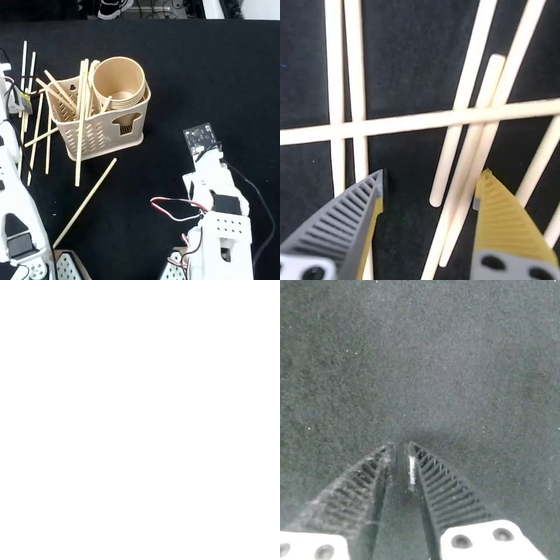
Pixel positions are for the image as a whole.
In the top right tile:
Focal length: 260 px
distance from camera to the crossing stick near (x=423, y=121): 104 millimetres
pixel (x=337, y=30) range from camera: 92 millimetres
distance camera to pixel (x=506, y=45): 99 millimetres
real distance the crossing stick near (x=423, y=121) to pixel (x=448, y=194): 39 millimetres
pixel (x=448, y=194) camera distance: 123 millimetres
